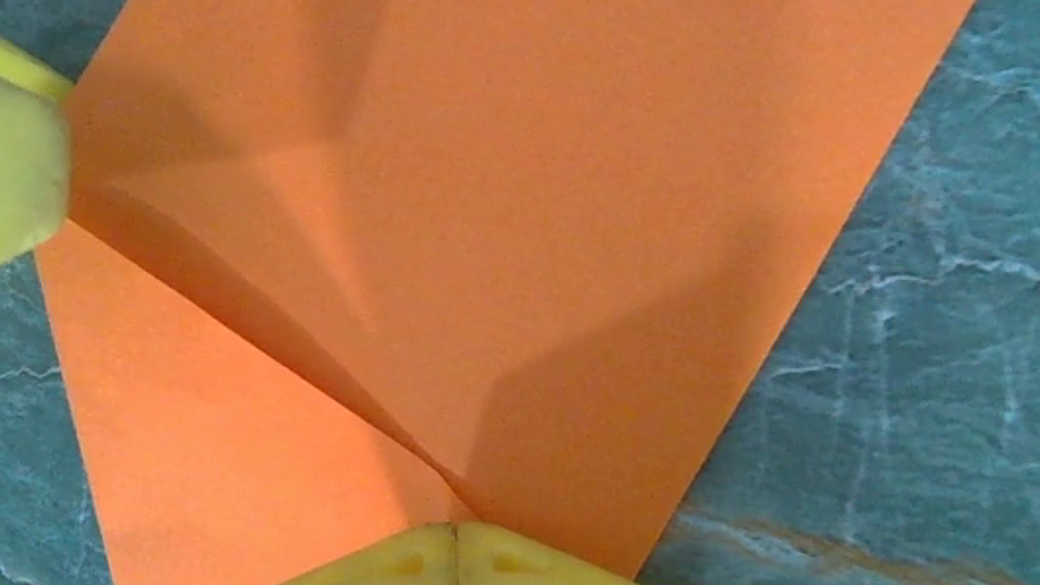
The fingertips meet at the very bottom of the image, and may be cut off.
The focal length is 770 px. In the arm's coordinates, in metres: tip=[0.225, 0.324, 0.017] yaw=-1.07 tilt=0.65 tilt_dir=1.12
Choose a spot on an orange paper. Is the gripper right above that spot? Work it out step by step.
Orange paper: at (501, 111)
Spot straight below the gripper: (470, 559)
Gap right in the picture ≈ 0.005 m
Gap up in the picture ≈ 0.055 m
Picture right, in the arm's axes = (cos(yaw), sin(yaw)) = (cos(-1.07), sin(-1.07)) = (0.480, -0.877)
Picture up, in the arm's axes = (-sin(yaw), cos(yaw)) = (0.877, 0.480)
Move = gap right * picture right + gap up * picture up = 0.005 * (0.480, -0.877) + 0.055 * (0.877, 0.480) = (0.051, 0.022) m
Target = tip + move = (0.225, 0.324) + (0.051, 0.022) = (0.276, 0.346) m
Distance to move = sqrt(0.051^2 + 0.022^2) = 0.056 m
Lined up (within 0.02 m)? 0.056 >= 0.02, so no
